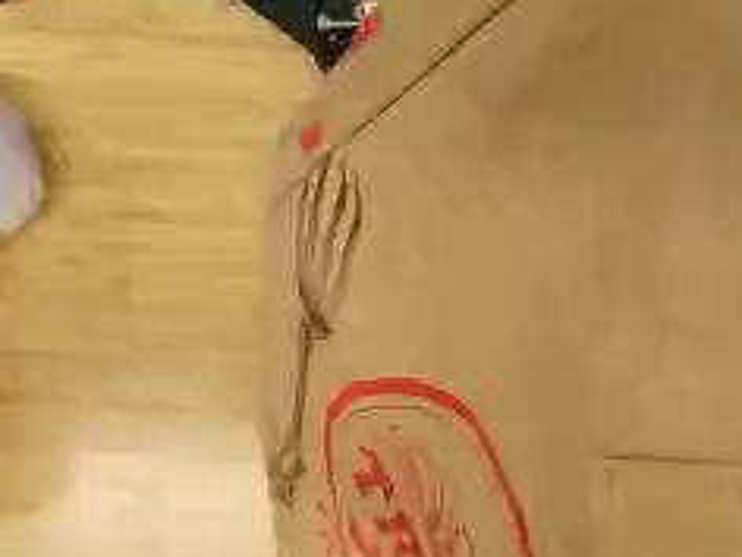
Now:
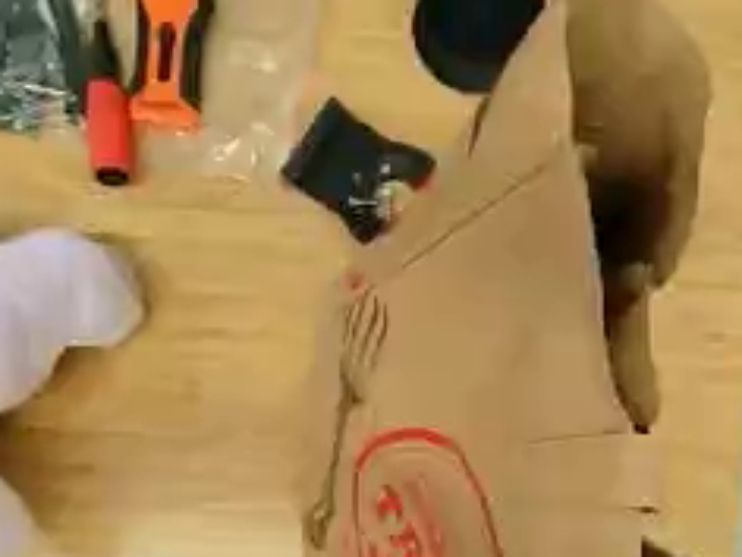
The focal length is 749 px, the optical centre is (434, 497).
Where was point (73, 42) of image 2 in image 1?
out of view
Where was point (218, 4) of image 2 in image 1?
out of view
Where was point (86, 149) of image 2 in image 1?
out of view
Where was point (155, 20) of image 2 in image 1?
out of view
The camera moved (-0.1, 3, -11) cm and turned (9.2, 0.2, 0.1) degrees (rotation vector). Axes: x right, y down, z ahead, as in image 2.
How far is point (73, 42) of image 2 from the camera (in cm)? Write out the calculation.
Match in image 1: out of view, so can't triangulate
Depth ≈ 49.4 cm
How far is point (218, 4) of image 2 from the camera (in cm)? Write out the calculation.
Match in image 1: out of view, so can't triangulate
Depth ≈ 50.5 cm
